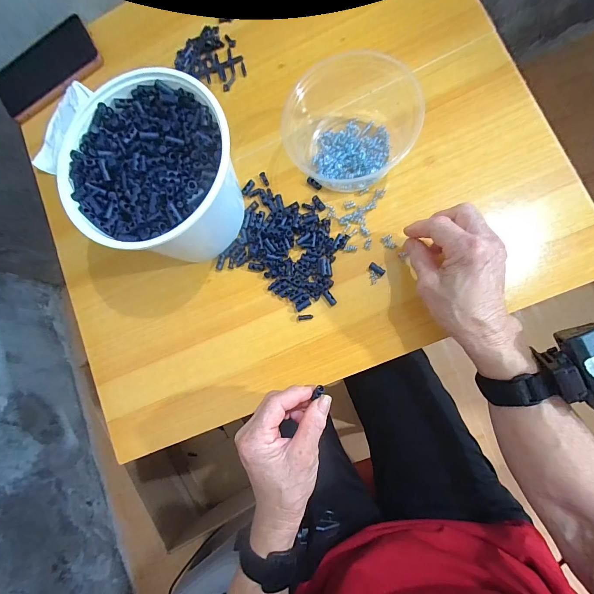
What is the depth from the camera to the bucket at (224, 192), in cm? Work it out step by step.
Opposite edges: (167, 67), (168, 257)
Actual size across the line of sight ~ 20.3 cm
Size in pixels = sqrt((168 - 167)**2 + (257 - 67)**2) = 190 px
Focal length ~ 320 px
Distance from the camera = focal length * actual size / size in pixels = 320 * 20.3 / 190 = 34.2 cm
